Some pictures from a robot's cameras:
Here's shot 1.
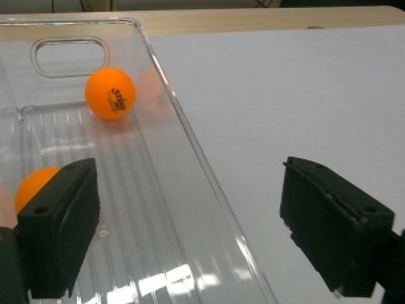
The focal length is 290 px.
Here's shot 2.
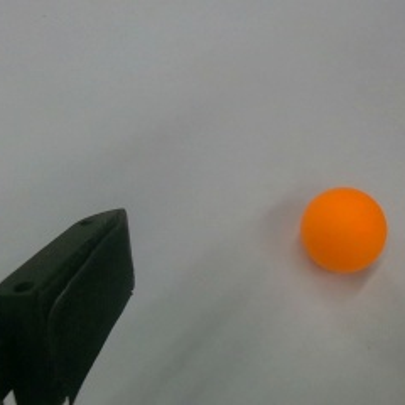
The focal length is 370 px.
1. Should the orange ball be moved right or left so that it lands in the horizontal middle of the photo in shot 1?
Right.
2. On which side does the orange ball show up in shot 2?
Right.
